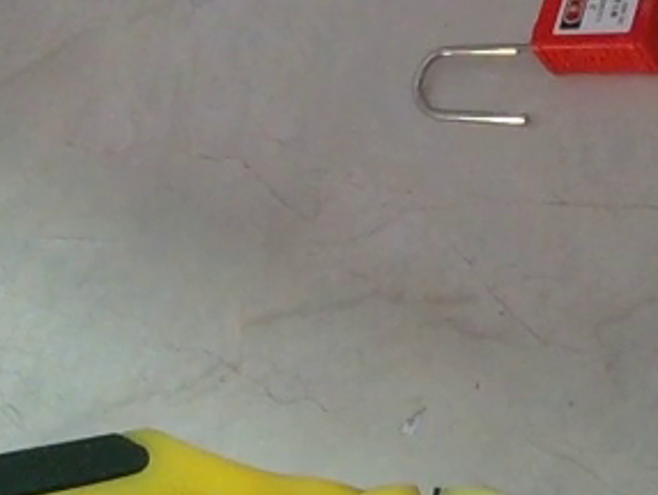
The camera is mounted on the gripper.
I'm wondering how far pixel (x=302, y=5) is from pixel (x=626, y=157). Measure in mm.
Around 198 millimetres
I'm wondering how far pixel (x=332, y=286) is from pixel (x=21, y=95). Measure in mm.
Around 295 millimetres
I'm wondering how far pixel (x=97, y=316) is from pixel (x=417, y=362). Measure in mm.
Around 181 millimetres
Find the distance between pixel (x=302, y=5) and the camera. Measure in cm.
Around 43.8 centimetres
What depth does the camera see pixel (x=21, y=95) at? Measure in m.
Around 0.561 metres
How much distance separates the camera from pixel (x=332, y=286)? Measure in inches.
Around 14.1 inches
